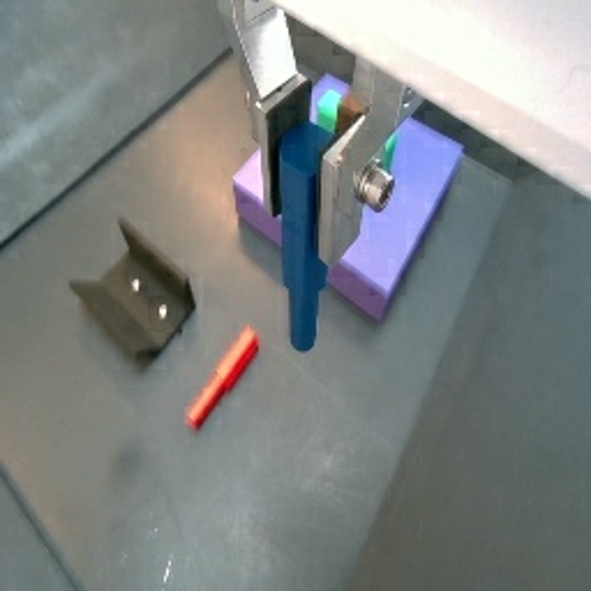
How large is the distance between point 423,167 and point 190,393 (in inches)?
14.58

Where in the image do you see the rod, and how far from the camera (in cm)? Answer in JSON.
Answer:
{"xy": [301, 268], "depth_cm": 15.5}

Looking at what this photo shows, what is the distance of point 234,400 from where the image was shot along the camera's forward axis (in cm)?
40.3

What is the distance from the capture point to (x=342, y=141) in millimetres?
110

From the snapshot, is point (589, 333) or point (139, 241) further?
point (139, 241)

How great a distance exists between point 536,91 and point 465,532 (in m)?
0.293

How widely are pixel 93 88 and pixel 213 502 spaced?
1.654 ft

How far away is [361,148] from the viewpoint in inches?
4.25

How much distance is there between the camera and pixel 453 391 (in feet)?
1.225

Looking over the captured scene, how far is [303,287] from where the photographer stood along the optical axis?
163 millimetres

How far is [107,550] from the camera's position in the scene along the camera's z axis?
1.114ft

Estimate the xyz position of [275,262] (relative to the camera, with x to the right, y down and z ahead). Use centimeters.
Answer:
(-1.8, -3.3, 48.5)

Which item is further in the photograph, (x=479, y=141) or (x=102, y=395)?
(x=479, y=141)

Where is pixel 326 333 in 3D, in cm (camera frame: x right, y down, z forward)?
(4.6, 3.5, 43.9)

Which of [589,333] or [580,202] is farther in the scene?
[580,202]

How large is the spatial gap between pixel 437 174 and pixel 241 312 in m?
0.293

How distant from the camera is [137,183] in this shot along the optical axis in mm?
551

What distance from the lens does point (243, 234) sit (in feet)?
1.660
